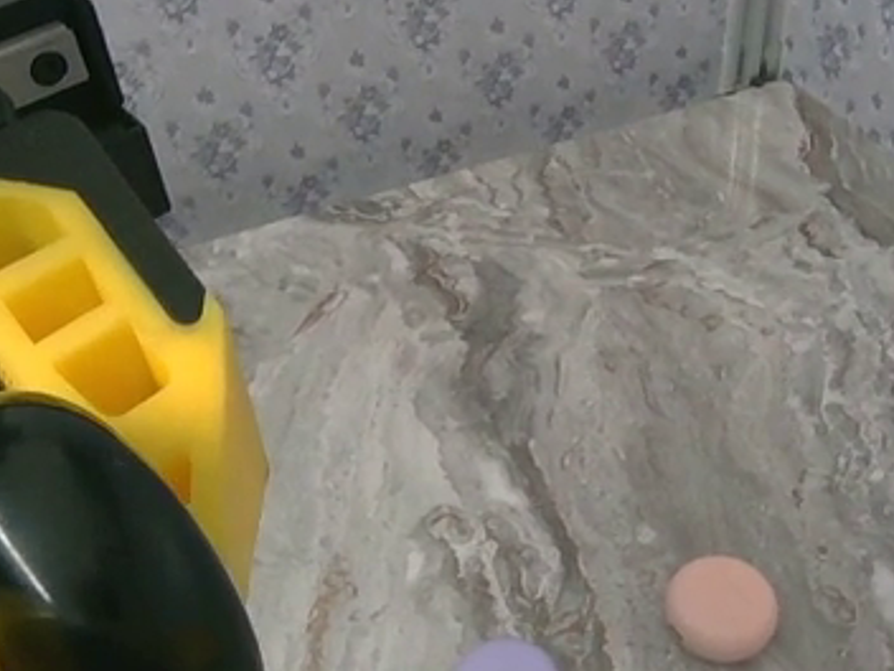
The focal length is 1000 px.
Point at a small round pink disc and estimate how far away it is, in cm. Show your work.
Pixel: (717, 603)
Edges: (666, 610), (775, 610)
Size in the image = 775 − 666 = 109 px
Real size ≈ 4.8 cm
Depth = focal length × real size / size in the image = 1000 × 4.8 / 109 = 44.0 cm
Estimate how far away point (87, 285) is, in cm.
12.7
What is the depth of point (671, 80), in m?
0.889
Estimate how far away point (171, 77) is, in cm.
70.5
